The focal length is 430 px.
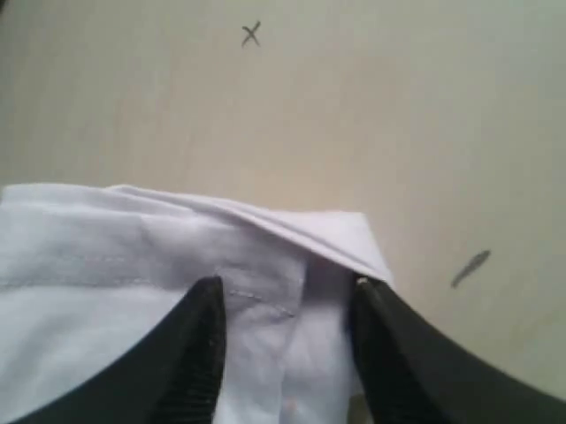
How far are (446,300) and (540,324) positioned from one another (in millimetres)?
24

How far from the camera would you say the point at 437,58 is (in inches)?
5.23

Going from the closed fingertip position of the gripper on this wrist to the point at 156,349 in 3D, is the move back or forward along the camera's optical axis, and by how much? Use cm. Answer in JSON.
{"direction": "back", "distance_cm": 3.8}

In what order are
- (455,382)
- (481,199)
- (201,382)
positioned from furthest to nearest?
(481,199) > (201,382) > (455,382)

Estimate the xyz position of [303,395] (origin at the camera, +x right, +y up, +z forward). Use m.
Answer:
(0.006, -0.057, 0.124)

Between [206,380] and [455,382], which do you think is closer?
[455,382]

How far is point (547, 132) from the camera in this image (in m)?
0.120

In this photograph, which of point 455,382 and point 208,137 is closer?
point 455,382

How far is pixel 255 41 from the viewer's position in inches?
6.14

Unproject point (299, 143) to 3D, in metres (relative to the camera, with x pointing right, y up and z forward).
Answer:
(0.006, 0.016, 0.146)

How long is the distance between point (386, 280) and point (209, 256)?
2.09 inches

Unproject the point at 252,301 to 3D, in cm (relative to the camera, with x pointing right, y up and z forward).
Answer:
(-0.9, -3.3, 13.0)

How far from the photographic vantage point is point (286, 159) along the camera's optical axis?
0.481 feet

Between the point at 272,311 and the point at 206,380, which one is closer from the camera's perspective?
the point at 206,380

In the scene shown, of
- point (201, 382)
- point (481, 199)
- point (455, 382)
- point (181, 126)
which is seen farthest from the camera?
point (181, 126)

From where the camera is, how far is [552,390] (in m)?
0.113

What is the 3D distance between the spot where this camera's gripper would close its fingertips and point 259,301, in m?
0.013

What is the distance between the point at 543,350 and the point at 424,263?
3.6 cm

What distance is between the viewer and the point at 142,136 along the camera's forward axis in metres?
0.169

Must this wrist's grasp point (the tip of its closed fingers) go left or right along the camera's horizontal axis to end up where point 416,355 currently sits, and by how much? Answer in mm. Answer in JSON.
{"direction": "right", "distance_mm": 22}

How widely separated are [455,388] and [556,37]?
0.105 meters

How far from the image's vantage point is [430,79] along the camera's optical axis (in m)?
0.133

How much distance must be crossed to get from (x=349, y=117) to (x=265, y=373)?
0.083m

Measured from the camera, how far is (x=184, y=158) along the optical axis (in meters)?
0.161

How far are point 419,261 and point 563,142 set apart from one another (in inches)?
1.96

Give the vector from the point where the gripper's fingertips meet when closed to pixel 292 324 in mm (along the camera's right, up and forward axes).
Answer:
(2, -7, 8)

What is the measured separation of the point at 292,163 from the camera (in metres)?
0.146
